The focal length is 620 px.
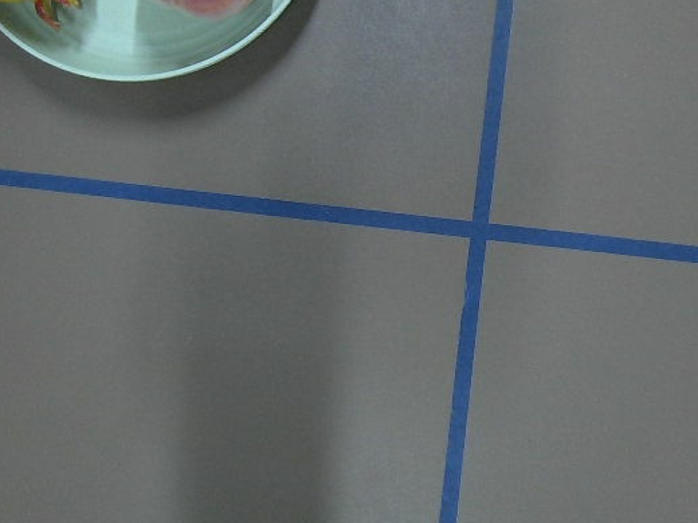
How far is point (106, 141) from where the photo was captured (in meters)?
0.383

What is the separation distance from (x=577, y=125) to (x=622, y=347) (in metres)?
0.136

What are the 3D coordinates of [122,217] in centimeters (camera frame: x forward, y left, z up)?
(38.1, 13.9, 2.7)

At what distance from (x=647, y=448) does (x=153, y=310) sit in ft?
1.004

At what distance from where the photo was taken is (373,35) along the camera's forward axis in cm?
37.8

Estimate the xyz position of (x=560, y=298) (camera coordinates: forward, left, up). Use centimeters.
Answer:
(36.9, -12.6, -2.2)

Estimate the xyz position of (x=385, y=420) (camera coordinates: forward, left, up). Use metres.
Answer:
(0.371, -0.022, -0.095)

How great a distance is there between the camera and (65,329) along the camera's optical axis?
1.246 ft

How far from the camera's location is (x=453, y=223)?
1.223ft

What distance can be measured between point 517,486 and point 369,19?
0.295 meters

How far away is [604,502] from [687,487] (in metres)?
0.050

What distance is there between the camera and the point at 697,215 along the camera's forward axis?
367 mm

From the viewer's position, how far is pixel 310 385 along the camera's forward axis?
373 mm

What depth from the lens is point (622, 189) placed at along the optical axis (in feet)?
1.211

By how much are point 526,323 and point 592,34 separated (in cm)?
18.1

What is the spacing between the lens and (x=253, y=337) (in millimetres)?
376

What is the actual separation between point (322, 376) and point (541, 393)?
0.131 metres

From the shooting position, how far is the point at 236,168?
37.9 cm
